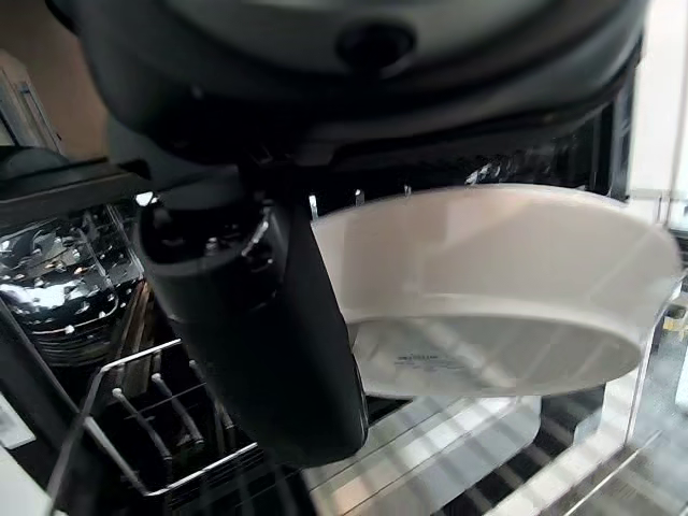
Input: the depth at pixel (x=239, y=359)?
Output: 6.3 centimetres
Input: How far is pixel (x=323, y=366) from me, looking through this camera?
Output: 7.0 centimetres
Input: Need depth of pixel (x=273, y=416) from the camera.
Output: 7.2 centimetres
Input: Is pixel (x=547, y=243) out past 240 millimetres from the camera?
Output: no
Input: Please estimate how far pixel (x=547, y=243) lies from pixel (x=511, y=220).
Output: 1.9 centimetres
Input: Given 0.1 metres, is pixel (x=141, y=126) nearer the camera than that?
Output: yes
